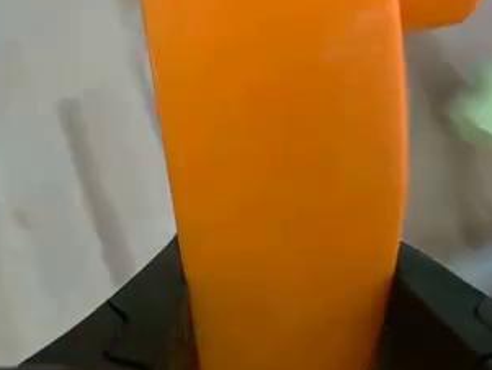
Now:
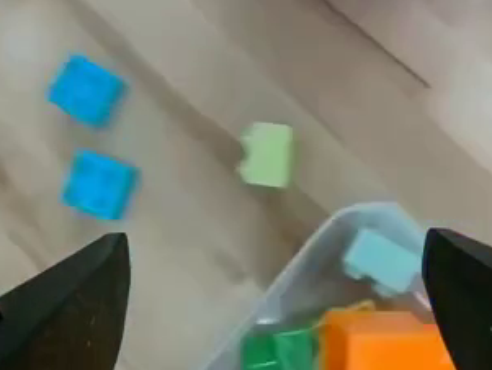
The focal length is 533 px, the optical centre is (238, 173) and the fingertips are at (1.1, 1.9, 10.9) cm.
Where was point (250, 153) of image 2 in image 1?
[491, 86]
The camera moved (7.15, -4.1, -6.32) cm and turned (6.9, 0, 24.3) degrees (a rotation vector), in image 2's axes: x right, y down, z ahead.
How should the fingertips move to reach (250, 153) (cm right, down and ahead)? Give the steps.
In image 1: (491, 86)
Lens distortion: small
Corrected for the turn = (491, 86) rotated by (-6.9, 0, -24.3) degrees = (441, 55)
Disparity in x = 441 - 250 = 191 px
Pixels from centre = 441 - 238 = 203 px
Depth = (focal length · move right - pixels from centre · move ahead) / disparity = (533 · 7.15 - 203 · (-6.32)) / 191 = (3810.95 - (-1282.96)) / 191 = 5093.91 / 191 = 26.7 cm
Right of the camera = (x - centre x) · depth / focal length = (250 - 238) · 26.7 / 533 = 0.6 cm
Down from the camera = (y - centre y) · depth / focal length = (153 - 173) · 26.7 / 533 = -1.0 cm
Offset = (right, down, depth) - fingertips = (0.6, -1.0, 26.7) - (1.1, 1.9, 10.9) = (-0.5, -2.9, 15.8) cm
Would the fingertips close on that exact spot? no
